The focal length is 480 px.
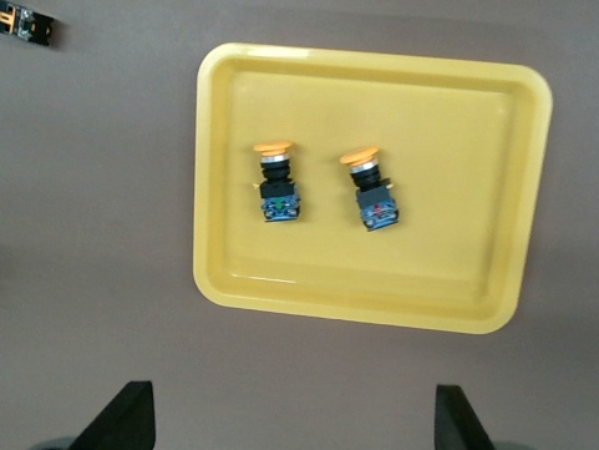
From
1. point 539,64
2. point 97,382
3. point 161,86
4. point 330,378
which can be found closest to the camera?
point 539,64

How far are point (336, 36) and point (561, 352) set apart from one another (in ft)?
1.334

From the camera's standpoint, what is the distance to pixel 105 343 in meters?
0.581

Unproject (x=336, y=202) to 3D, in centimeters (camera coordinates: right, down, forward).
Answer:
(4.0, -2.4, 50.4)

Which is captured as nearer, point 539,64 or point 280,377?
point 539,64

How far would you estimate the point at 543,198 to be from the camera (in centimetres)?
47.1

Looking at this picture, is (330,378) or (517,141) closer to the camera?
(517,141)

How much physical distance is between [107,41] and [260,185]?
217 mm

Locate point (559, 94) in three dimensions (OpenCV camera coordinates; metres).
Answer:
(0.252, -0.127, 0.448)

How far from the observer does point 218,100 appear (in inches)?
19.16

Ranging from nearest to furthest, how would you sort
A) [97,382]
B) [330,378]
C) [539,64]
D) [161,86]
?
[539,64] → [161,86] → [330,378] → [97,382]

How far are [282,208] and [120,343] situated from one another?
0.264 m

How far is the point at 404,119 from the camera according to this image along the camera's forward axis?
475 mm

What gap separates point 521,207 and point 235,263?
0.303 meters

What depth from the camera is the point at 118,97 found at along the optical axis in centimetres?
51.4

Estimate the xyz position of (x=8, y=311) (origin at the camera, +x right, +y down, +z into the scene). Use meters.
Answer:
(-0.343, 0.101, 0.590)

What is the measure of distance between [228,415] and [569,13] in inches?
22.12

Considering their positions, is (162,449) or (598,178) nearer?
(598,178)

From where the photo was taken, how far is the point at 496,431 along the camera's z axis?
533 millimetres

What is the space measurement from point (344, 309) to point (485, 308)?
0.482 feet

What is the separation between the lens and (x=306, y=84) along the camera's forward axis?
48.3 cm

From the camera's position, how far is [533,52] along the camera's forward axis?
0.444m

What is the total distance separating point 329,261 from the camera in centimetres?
51.9
